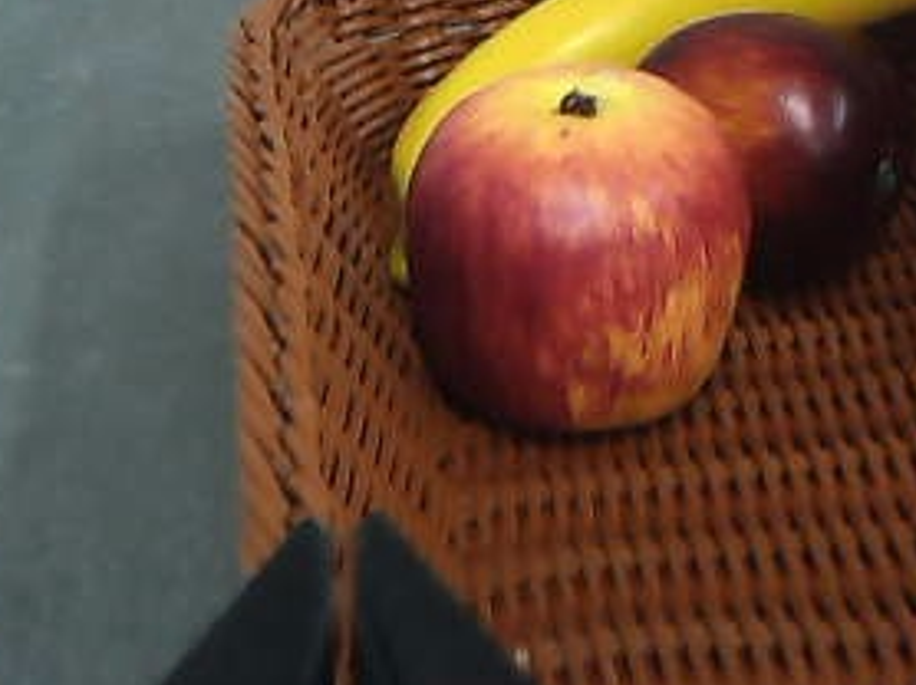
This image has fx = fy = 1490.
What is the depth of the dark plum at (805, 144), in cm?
33.4
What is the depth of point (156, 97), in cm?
49.5
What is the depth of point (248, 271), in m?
0.285
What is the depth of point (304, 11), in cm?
39.7
